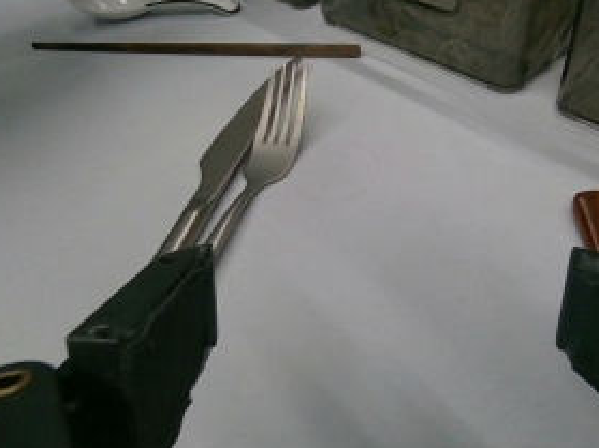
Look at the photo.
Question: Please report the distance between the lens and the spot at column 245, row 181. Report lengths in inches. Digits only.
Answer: 8

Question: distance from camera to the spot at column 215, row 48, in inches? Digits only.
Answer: 12

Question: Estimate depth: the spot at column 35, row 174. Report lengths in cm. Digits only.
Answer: 25

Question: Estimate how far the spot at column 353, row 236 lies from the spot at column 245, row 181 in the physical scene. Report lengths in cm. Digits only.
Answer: 6

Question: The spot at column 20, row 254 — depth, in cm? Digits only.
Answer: 21

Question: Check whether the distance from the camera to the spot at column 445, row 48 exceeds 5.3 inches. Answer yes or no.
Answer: Yes

